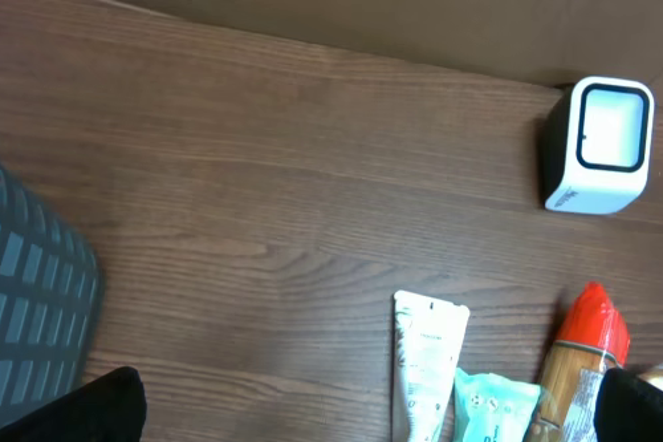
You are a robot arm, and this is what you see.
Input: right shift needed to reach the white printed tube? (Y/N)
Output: Y
